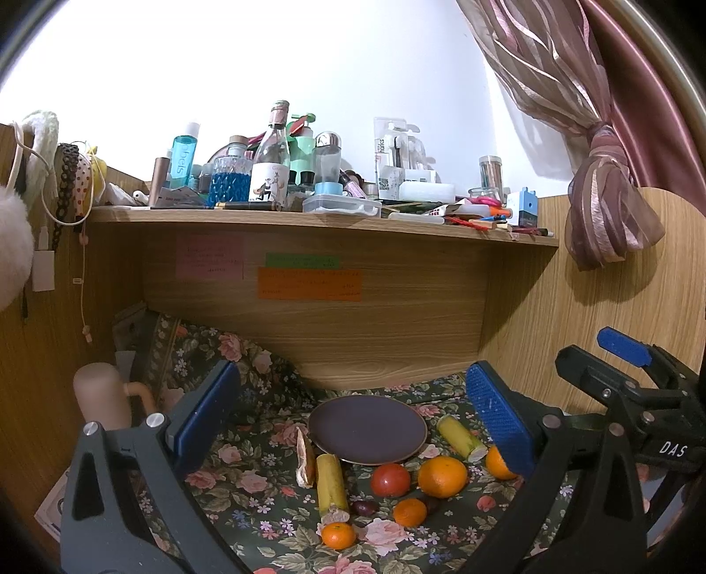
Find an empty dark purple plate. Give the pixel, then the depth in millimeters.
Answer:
(367, 428), 408 millimeters

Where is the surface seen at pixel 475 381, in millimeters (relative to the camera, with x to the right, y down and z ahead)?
(49, 39, 97)

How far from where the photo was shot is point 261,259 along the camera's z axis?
0.499 m

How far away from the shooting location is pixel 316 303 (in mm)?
533

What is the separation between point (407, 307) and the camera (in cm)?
57.5

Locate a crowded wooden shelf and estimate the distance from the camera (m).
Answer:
[318,219], 0.298 m

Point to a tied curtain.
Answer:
[609,208]

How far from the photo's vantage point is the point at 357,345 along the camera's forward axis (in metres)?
0.562

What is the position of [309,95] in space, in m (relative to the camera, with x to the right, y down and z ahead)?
(-0.096, -0.410, 0.478)

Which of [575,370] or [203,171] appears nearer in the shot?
[575,370]

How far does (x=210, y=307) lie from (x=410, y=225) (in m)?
0.409

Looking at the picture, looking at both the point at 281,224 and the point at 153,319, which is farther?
the point at 153,319

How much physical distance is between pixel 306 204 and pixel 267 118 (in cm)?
33.0

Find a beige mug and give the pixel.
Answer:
(103, 402)

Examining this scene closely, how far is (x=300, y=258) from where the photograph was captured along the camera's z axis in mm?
515

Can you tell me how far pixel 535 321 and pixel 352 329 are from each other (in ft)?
1.240

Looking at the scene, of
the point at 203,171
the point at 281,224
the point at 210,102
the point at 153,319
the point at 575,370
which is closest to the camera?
the point at 575,370

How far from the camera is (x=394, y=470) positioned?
0.267m

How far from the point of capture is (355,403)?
475 millimetres

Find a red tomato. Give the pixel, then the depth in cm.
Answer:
(389,480), 25.3 cm

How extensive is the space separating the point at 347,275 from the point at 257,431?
1.104 feet

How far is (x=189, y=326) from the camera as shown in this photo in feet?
1.193
